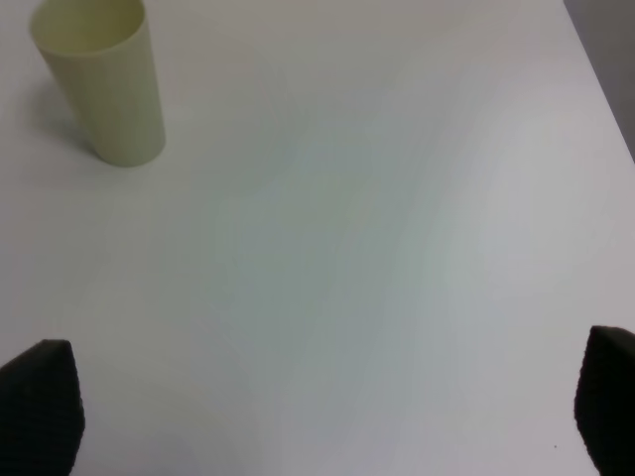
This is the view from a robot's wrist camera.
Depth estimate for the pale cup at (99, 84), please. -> roughly 381 mm
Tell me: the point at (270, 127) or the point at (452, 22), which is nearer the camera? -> the point at (270, 127)
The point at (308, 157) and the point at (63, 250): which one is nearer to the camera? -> the point at (63, 250)
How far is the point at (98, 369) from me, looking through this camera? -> roughly 363 mm
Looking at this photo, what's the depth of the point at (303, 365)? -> roughly 373 mm
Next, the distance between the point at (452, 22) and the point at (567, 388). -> roughly 390 mm
